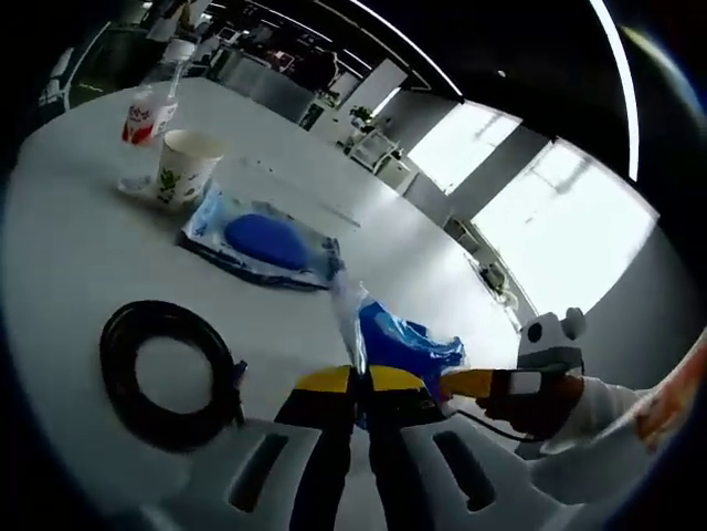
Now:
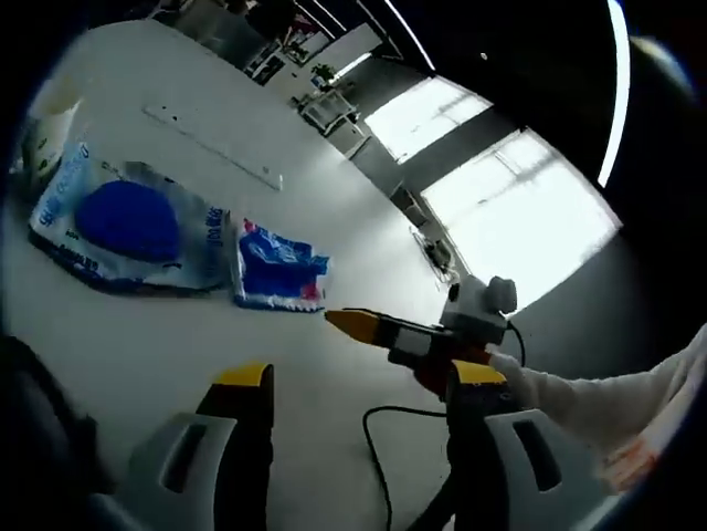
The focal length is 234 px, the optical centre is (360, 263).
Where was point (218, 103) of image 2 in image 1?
[293, 156]
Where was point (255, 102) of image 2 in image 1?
[319, 153]
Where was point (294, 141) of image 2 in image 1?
[358, 185]
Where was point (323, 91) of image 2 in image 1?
[364, 132]
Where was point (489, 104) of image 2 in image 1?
[519, 121]
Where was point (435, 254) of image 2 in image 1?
[490, 277]
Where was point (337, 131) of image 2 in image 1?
[384, 169]
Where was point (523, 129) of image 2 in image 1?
[554, 140]
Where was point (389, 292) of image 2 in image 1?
[451, 305]
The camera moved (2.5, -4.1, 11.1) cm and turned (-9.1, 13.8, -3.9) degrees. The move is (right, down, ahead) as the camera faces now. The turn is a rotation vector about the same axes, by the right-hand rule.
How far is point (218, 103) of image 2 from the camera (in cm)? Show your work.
Same point in image 1: (293, 156)
Lens distortion: too large to triangulate
Depth by eye ≈ 33.7 cm
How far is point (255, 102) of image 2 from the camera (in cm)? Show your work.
Same point in image 1: (319, 153)
Lens distortion: too large to triangulate
Depth by eye ≈ 50.1 cm
